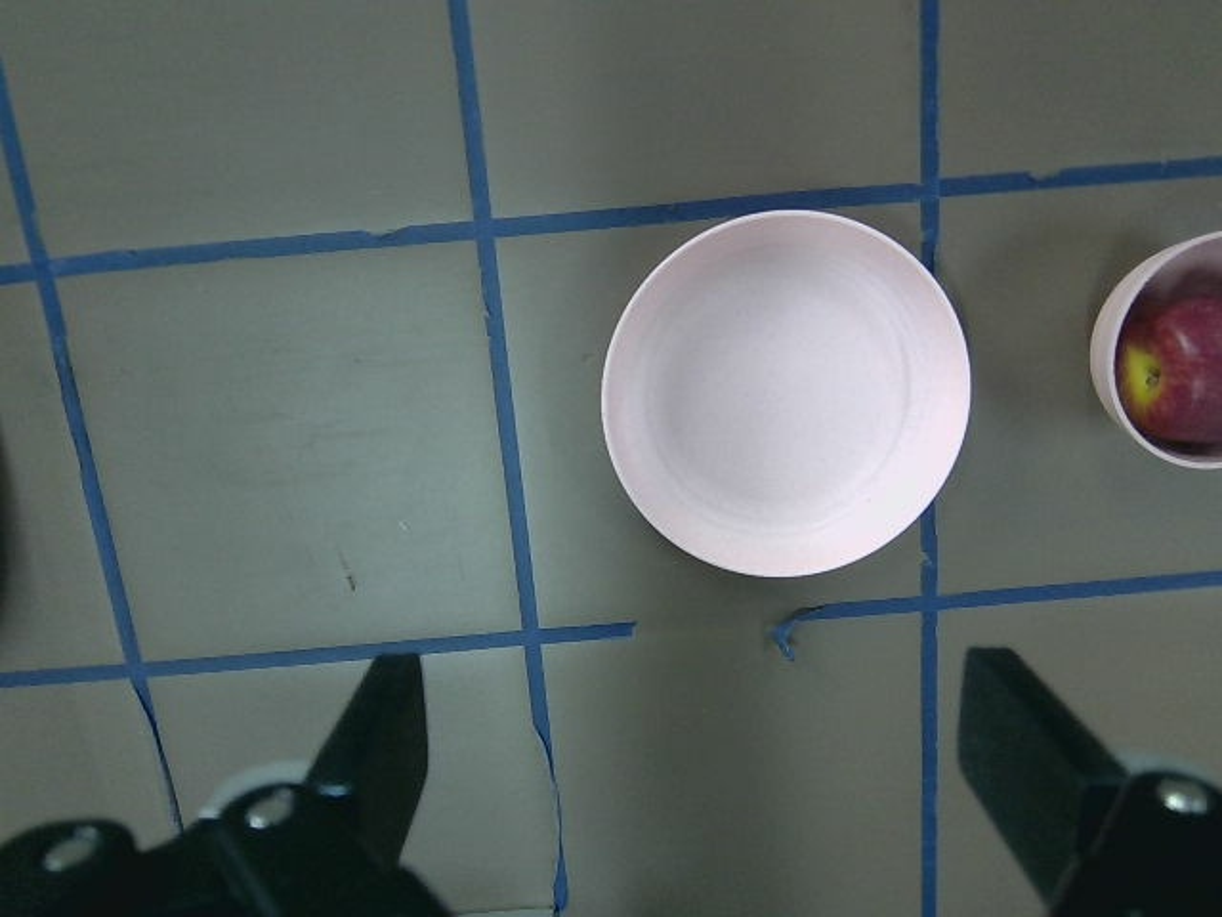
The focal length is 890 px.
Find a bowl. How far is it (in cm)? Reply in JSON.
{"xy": [787, 381], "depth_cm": 50.0}
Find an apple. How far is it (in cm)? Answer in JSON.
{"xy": [1169, 348], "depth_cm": 44.9}
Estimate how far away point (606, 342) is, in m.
0.497
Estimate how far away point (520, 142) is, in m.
0.472
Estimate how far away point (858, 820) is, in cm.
57.3
